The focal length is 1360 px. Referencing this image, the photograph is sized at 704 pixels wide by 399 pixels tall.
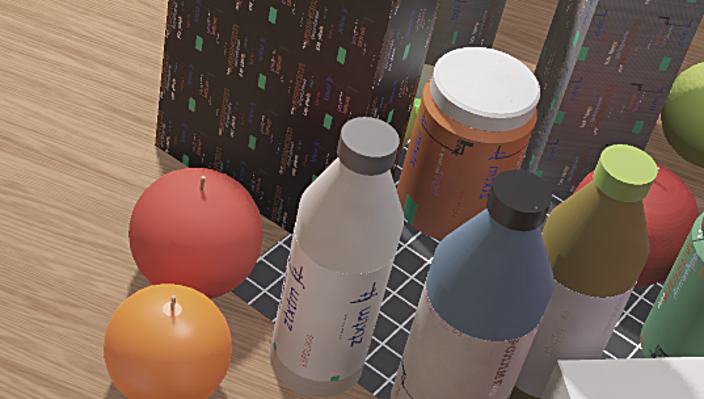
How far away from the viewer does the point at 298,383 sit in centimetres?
79.2

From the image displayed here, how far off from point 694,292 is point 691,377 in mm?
51

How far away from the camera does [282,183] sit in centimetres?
86.6

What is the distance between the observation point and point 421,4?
2.531 feet

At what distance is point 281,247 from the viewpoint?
878mm

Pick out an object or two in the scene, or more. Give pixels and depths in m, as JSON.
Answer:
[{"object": "box", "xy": [290, 42], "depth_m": 0.797}, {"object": "jar", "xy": [466, 137], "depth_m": 0.838}, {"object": "bottle", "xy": [338, 264], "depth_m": 0.718}]

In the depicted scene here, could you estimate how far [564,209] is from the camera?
74.2 cm

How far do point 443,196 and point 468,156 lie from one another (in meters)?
0.038

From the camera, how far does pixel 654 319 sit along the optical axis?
2.770 feet

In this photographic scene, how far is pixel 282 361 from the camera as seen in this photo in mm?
791

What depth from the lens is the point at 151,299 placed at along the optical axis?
743mm

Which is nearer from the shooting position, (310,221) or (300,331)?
(310,221)

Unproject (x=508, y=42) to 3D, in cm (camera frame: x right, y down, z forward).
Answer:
(24.5, -24.6, 215.7)

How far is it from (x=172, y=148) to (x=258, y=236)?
13.6cm

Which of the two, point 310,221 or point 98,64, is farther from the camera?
point 98,64

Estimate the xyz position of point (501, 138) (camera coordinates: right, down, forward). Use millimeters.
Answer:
(92, -37, 841)

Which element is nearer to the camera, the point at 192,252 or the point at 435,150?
the point at 192,252

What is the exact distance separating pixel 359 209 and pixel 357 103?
0.350 ft
